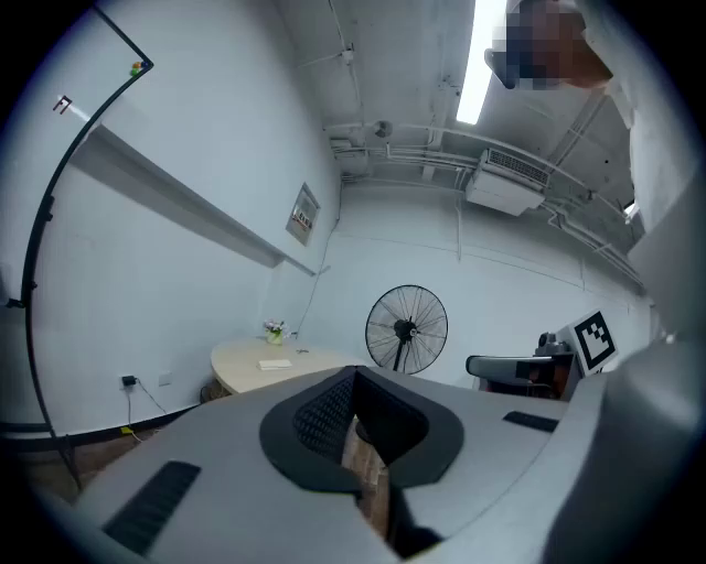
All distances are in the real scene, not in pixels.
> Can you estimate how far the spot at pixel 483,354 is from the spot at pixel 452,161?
Approximately 2.51 metres.
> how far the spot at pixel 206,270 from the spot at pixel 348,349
I'd say 1.69 metres.
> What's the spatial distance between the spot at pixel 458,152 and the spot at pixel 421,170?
It comes to 0.59 metres.
